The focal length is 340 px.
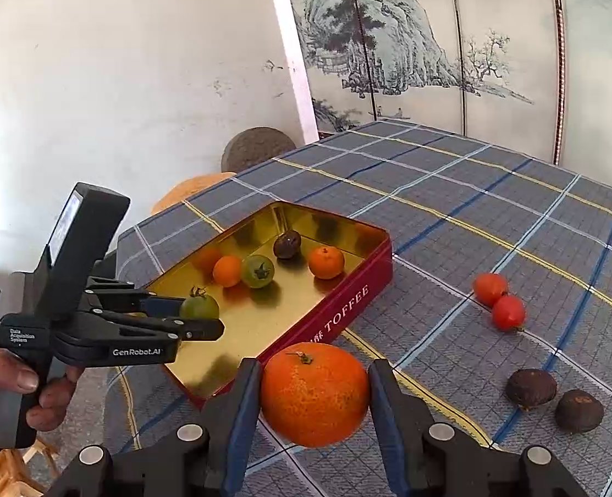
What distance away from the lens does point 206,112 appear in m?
1.691

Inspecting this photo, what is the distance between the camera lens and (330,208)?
49.6 centimetres

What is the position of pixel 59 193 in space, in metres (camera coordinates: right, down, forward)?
(-1.268, -0.317, 1.391)

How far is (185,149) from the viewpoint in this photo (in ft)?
5.617

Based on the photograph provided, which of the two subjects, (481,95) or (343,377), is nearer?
(343,377)

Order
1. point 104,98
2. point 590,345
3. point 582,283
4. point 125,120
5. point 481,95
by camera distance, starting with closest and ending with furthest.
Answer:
1. point 590,345
2. point 582,283
3. point 481,95
4. point 104,98
5. point 125,120

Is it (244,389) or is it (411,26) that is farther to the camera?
(411,26)

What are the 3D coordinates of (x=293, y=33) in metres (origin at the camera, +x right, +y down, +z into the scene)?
(-0.079, -1.241, 1.660)

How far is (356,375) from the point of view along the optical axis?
10.5 centimetres

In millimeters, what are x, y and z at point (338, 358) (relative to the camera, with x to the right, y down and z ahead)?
(11, 37, 109)

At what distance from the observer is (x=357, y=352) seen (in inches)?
10.95

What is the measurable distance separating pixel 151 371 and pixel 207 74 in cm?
171.7

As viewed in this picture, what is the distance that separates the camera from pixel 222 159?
1817mm

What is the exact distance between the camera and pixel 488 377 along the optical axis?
22.6cm

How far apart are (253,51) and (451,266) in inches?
71.41

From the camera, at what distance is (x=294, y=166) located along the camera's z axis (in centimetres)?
67.5

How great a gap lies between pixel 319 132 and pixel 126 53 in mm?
1228

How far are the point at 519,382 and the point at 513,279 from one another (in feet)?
0.470

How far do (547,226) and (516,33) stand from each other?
77.7 centimetres

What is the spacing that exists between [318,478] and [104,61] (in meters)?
1.836

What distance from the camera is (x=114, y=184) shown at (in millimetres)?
1564

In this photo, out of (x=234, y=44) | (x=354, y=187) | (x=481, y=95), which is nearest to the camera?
(x=354, y=187)

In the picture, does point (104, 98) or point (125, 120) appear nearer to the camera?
point (104, 98)
